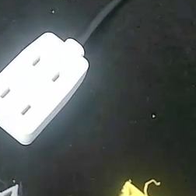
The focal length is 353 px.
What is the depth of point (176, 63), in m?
0.194
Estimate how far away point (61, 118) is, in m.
0.179
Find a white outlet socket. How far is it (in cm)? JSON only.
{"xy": [35, 84], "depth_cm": 16.0}
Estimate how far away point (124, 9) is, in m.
0.202
